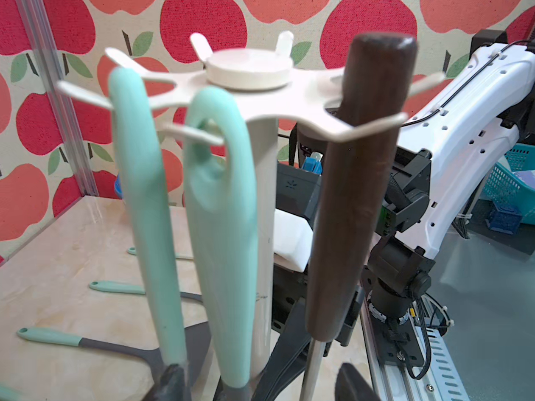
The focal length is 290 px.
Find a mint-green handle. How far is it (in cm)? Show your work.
Pixel: (48, 335)
Edge pixels: (17, 331), (80, 340)
Size in the image = sqrt((80 - 17)^2 + (340 - 331)^2) = 64 px
Real size: about 10.4 cm
Depth = focal length * real size / size in the image = 290 * 10.4 / 64 = 47.1 cm
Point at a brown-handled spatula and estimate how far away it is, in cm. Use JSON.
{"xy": [382, 54], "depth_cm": 7.0}
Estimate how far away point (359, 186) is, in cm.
8.8
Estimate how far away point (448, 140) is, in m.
0.289
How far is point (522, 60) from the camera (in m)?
0.299
